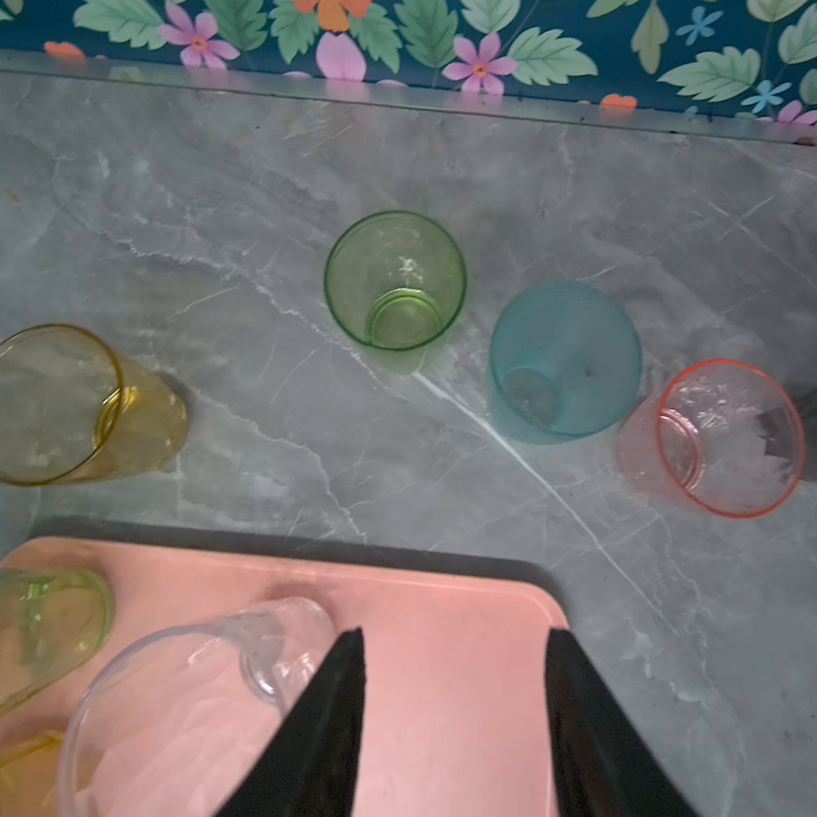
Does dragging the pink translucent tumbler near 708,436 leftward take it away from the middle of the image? no
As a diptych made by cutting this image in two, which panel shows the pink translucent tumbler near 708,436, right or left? right
